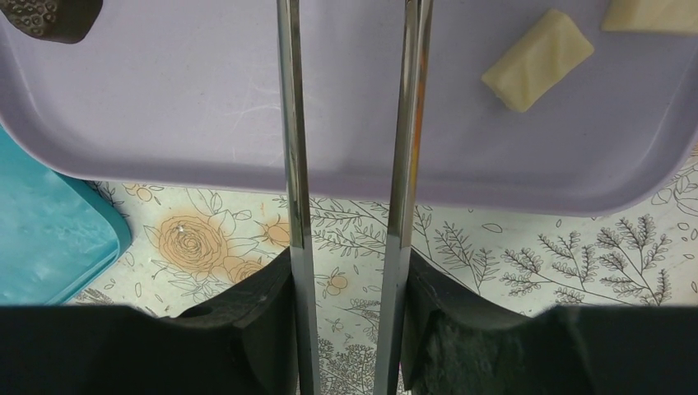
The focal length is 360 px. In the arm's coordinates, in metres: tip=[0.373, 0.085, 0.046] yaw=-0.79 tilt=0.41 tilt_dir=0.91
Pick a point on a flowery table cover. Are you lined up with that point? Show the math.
Flowery table cover: pixel (537, 261)
Spot straight below the gripper: (355, 200)
Gap right in the image: about 0.101 m
Gap up in the image: about -0.036 m
Image right, in the arm's axes = (cos(yaw), sin(yaw)) = (cos(-0.79), sin(-0.79)) = (0.704, -0.710)
Image up, in the arm's axes = (-sin(yaw), cos(yaw)) = (0.710, 0.704)
Move = gap right * image right + gap up * image up = 0.101 * (0.704, -0.710) + (-0.036) * (0.710, 0.704) = (0.046, -0.097) m
Target = tip + move = (0.373, 0.085) + (0.046, -0.097) = (0.419, -0.012) m
Length of the move = sqrt(0.046^2 + (-0.097)^2) = 0.107 m
Lined up (within 0.02 m)? 0.107 >= 0.02, so no
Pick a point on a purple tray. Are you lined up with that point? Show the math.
Purple tray: pixel (141, 104)
Spot straight below the gripper: (355, 200)
Gap right in the image: about -0.100 m
Gap up in the image: about 0.051 m
Image right, in the arm's axes = (cos(yaw), sin(yaw)) = (cos(-0.79), sin(-0.79)) = (0.704, -0.710)
Image up, in the arm's axes = (-sin(yaw), cos(yaw)) = (0.710, 0.704)
Move = gap right * image right + gap up * image up = -0.100 * (0.704, -0.710) + 0.051 * (0.710, 0.704) = (-0.034, 0.107) m
Target = tip + move = (0.373, 0.085) + (-0.034, 0.107) = (0.339, 0.192) m
Length of the move = sqrt((-0.034)^2 + 0.107^2) = 0.112 m
Lined up (within 0.02 m)? 0.112 >= 0.02, so no
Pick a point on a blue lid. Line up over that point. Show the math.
Blue lid: pixel (64, 230)
Spot straight below the gripper: (355, 200)
Gap right in the image: about -0.168 m
Gap up in the image: about -0.021 m
Image right, in the arm's axes = (cos(yaw), sin(yaw)) = (cos(-0.79), sin(-0.79)) = (0.704, -0.710)
Image up, in the arm's axes = (-sin(yaw), cos(yaw)) = (0.710, 0.704)
Move = gap right * image right + gap up * image up = -0.168 * (0.704, -0.710) + (-0.021) * (0.710, 0.704) = (-0.133, 0.104) m
Target = tip + move = (0.373, 0.085) + (-0.133, 0.104) = (0.240, 0.189) m
Length of the move = sqrt((-0.133)^2 + 0.104^2) = 0.169 m
Lined up already (within 0.02 m)? 0.169 >= 0.02, so no
